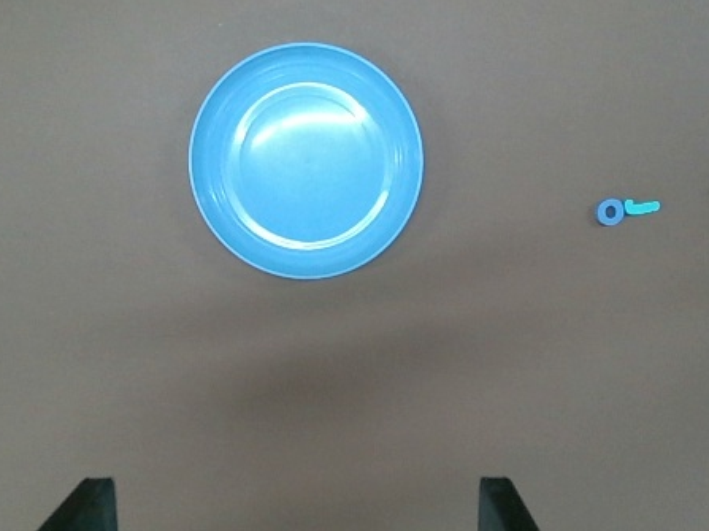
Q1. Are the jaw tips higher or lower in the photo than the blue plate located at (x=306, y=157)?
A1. The jaw tips are lower in the photo.

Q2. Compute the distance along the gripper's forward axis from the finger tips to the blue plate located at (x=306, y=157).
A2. 38 cm along the approach axis.

